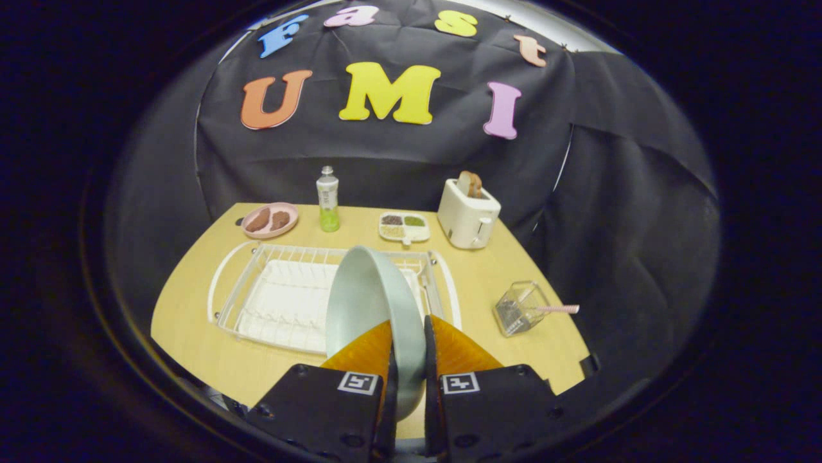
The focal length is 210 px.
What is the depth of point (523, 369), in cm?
6.0
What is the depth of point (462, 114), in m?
0.659
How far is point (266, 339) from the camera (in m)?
0.248
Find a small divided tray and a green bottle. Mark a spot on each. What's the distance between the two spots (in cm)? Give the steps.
Small divided tray: at (404, 227), depth ≈ 67.6 cm
Green bottle: at (327, 200), depth ≈ 55.9 cm
Difference in the image plane ≈ 23.5 cm
Depth difference = 67.6 − 55.9 = 11.7 cm
Total distance = √(difference in the image plane² + depth difference²) = √(23.5² + 11.7²) = 26.3 cm
